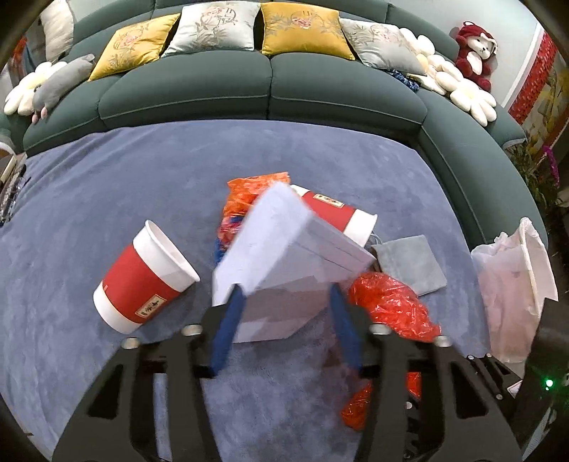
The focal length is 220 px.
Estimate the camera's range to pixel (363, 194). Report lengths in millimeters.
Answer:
285 mm
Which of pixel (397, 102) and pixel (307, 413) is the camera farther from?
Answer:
Pixel (397, 102)
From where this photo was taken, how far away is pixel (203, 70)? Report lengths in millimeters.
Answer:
600 mm
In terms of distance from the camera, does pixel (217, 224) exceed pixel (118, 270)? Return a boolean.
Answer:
True
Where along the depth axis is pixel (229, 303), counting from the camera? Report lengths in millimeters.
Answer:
97 mm
